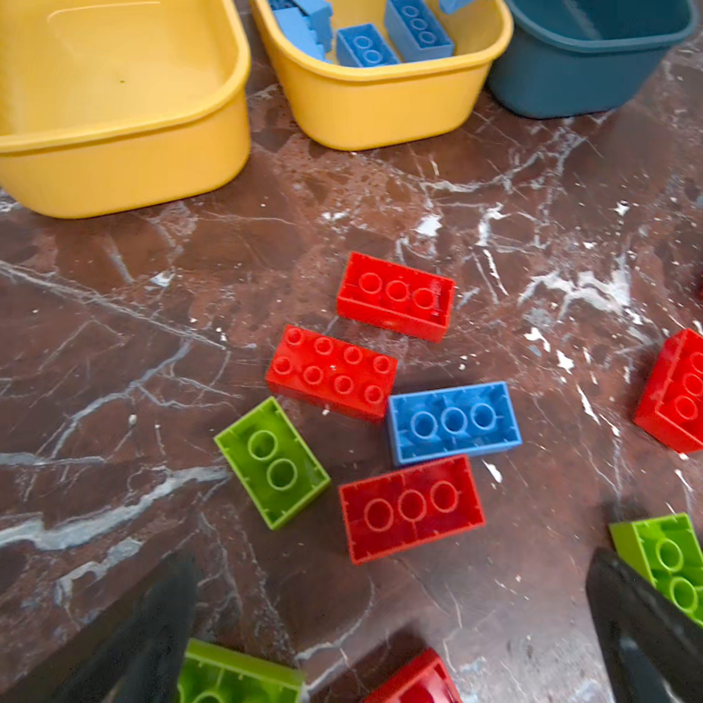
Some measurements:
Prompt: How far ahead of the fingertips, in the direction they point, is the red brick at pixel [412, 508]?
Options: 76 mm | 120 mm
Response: 76 mm

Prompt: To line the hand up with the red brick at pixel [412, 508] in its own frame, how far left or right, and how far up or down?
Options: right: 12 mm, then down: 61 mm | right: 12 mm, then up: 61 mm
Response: right: 12 mm, then down: 61 mm

